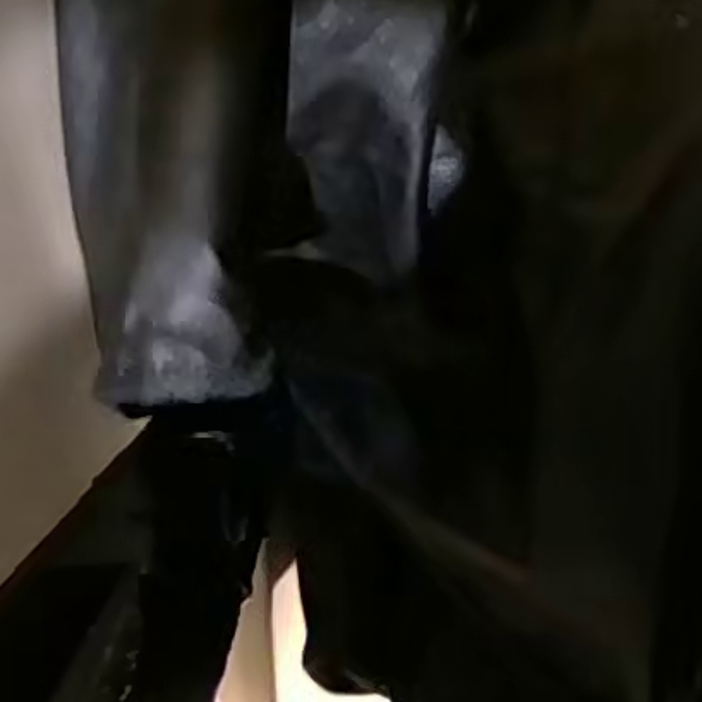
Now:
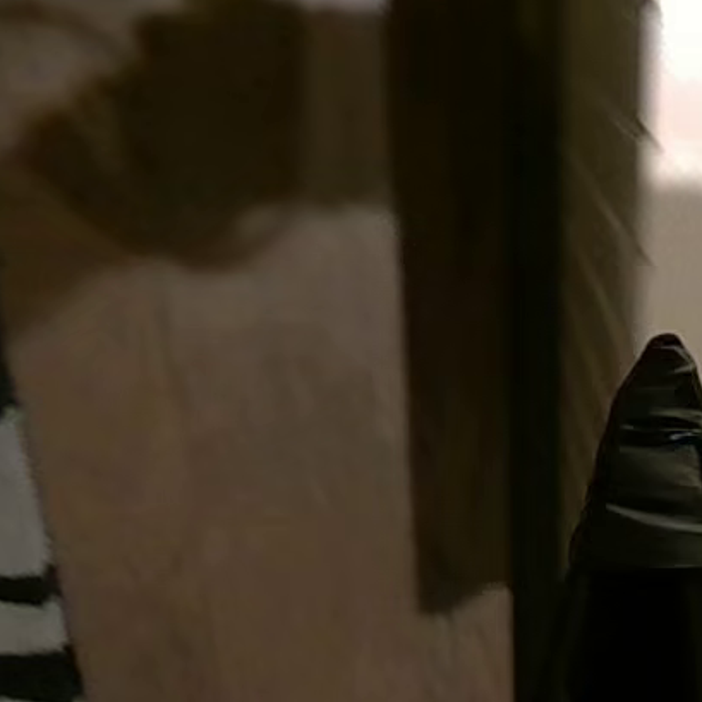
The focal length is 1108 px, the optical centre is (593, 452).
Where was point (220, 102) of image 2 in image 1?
out of view
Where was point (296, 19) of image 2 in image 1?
out of view
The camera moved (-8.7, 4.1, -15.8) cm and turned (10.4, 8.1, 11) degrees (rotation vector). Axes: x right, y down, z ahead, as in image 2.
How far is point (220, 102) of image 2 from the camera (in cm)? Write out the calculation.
Match in image 1: out of view, so can't triangulate
Depth ≈ 57.1 cm
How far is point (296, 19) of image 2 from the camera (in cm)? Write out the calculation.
Match in image 1: out of view, so can't triangulate
Depth ≈ 56.0 cm
